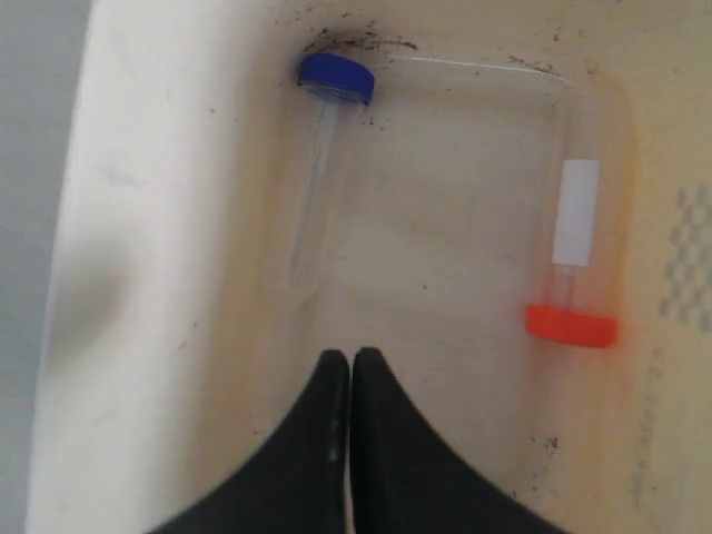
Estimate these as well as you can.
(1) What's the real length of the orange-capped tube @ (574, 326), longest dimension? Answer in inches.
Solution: 4.2 inches
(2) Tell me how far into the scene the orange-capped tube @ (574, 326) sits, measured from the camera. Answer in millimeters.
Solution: 225 millimeters
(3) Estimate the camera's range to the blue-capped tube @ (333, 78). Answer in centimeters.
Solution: 23.3 centimeters
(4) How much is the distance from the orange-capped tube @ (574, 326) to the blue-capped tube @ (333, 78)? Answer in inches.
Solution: 5.7 inches
